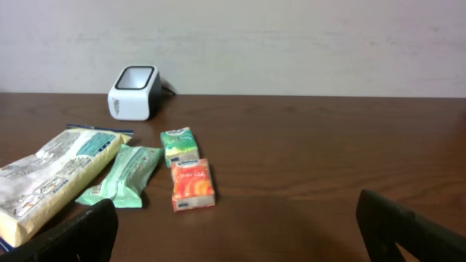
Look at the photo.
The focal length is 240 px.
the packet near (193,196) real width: 4.7 centimetres
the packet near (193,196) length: 6.6 centimetres
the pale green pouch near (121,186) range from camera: 29.1 centimetres
